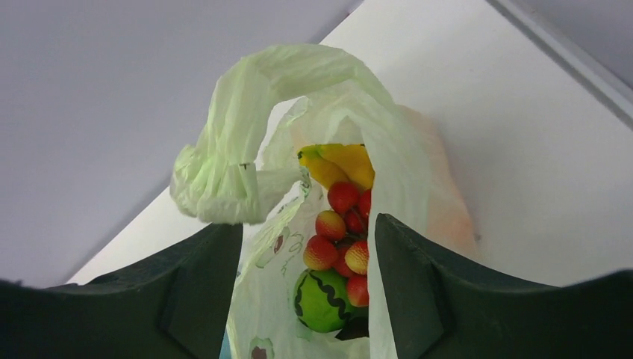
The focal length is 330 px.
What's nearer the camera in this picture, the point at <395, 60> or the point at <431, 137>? In the comparison between the point at <395, 60> and the point at <431, 137>, the closer to the camera is the point at <431, 137>.
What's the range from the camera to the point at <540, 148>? Looking through the camera, the point at <540, 148> is about 35.4 centimeters away.
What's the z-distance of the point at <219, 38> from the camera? The distance from the camera to the point at <219, 38> comes out to 47.4 centimeters.
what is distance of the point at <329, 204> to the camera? The range from the camera to the point at <329, 204> is 41.2 centimeters.
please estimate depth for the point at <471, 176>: The point at <471, 176> has a depth from the camera of 38.6 centimeters.
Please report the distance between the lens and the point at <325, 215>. From the viewpoint of this photo, the point at <325, 215> is 38.8 centimeters away.
